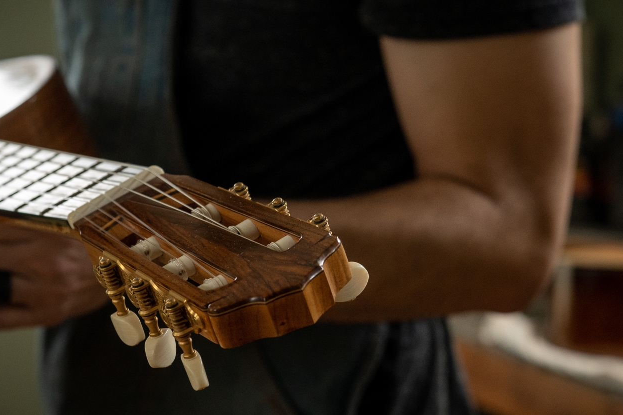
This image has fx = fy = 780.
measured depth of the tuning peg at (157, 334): 36.4 centimeters
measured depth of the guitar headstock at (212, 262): 37.1 centimeters
